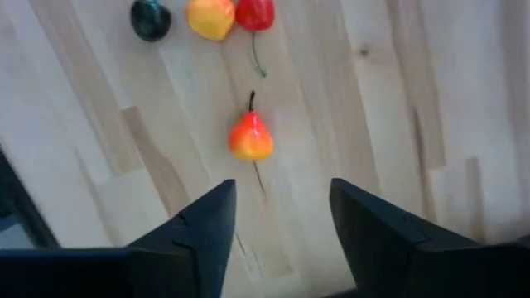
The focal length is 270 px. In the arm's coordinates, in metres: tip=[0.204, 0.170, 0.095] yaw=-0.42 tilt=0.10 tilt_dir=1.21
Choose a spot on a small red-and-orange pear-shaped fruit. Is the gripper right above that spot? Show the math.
Small red-and-orange pear-shaped fruit: at (251, 137)
Going straight down, the gripper lands at: (277, 138)
Offset right in the picture: about -0.019 m
Offset up in the picture: about 0.005 m
Picture right, in the arm's axes = (cos(yaw), sin(yaw)) = (cos(-0.42), sin(-0.42)) = (0.913, -0.408)
Picture up, in the arm's axes = (-sin(yaw), cos(yaw)) = (0.408, 0.913)
Move = offset right * picture right + offset up * picture up = -0.019 * (0.913, -0.408) + 0.005 * (0.408, 0.913) = (-0.015, 0.012) m
Target = tip + move = (0.204, 0.170) + (-0.015, 0.012) = (0.189, 0.182) m
Distance to move = sqrt((-0.015)^2 + 0.012^2) = 0.019 m
Lined up (within 0.02 m)? 0.019 < 0.02, so yes
